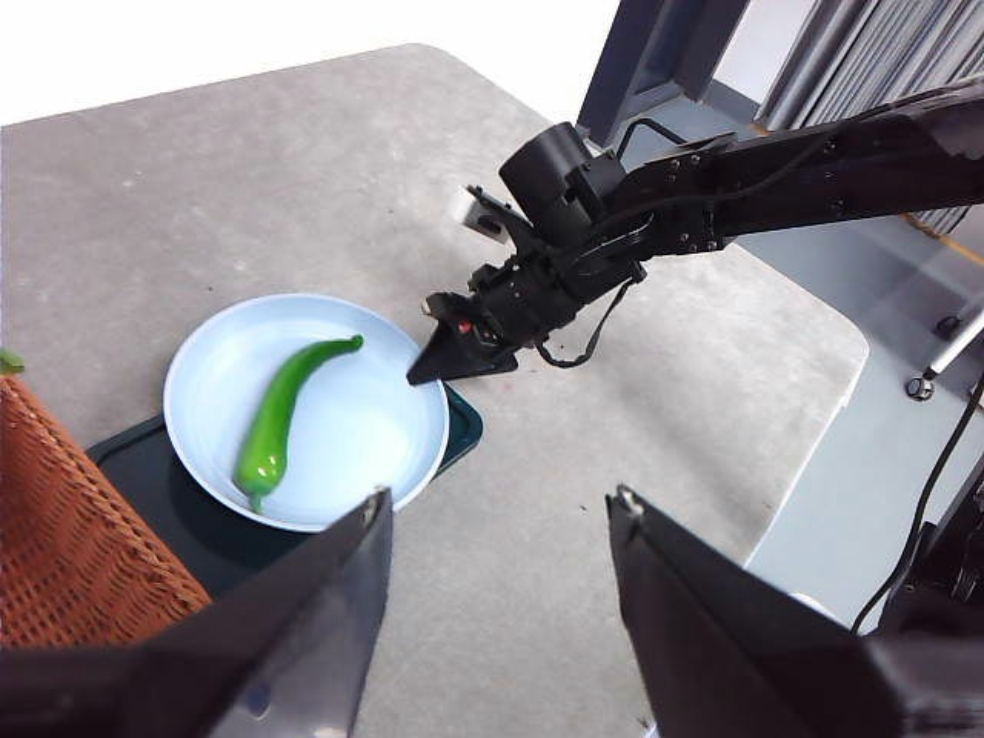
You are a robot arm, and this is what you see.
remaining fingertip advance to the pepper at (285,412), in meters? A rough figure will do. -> around 0.37 meters
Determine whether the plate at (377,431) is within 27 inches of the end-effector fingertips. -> yes
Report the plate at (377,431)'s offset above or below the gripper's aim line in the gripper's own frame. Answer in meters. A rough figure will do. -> 0.17 meters down
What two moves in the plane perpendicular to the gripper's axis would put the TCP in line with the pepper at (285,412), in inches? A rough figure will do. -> 6 inches to the left, 6 inches down
